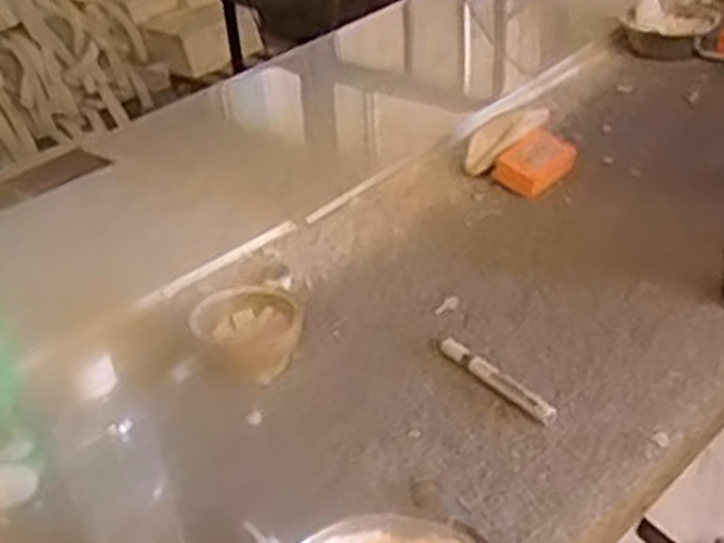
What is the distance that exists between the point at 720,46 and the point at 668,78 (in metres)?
0.15

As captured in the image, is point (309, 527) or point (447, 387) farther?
point (447, 387)

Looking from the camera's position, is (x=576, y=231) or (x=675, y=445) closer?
(x=675, y=445)

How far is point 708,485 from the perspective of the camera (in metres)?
0.76

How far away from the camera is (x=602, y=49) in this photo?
152.5 cm

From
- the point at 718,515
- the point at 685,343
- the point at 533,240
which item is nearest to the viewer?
the point at 718,515

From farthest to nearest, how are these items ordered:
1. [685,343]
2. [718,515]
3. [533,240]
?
[533,240] → [685,343] → [718,515]

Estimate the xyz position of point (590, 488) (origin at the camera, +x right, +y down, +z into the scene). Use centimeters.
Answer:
(17.3, 16.4, 77.6)

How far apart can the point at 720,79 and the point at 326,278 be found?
68.3 centimetres

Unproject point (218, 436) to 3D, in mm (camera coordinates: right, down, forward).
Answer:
(-116, 134, 844)

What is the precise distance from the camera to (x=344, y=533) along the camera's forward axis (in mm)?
707

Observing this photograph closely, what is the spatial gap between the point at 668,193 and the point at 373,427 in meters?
0.51

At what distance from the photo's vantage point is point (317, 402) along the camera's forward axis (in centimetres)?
88.5

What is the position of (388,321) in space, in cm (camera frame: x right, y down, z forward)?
(2.6, 4.8, 98.7)

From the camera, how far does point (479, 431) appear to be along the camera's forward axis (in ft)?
2.73

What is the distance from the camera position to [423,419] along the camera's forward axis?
2.795ft

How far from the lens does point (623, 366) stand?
2.972 ft

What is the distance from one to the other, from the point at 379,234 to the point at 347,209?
0.07 metres

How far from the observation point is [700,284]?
1.00 m

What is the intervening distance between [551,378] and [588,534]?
0.603 feet

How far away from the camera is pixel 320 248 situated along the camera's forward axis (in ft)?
3.69

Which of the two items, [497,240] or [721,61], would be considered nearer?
[497,240]

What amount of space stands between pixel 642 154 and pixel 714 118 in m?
0.13
